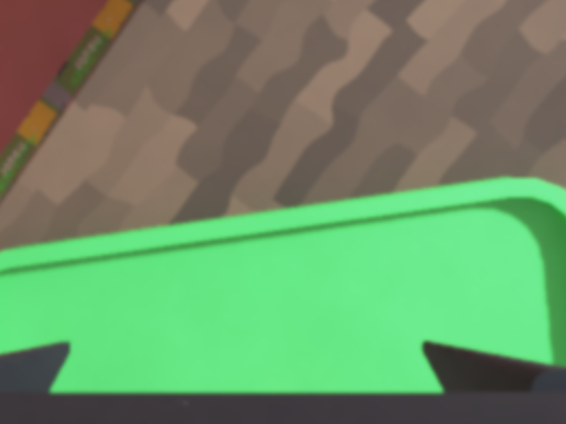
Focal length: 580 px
For the spot at column 144, row 107, what's the left/right correction for the gripper (centimetres)? -> Left by 4.7 cm
Compute the distance along the gripper's forward axis from the finger tips to the spot at column 144, row 107. (in centimetres) -> About 11.0 cm
How much do I need to move up or down, in my own frame, to center the gripper on the spot at column 144, row 107 (centimetres)? -> Up by 7.8 cm
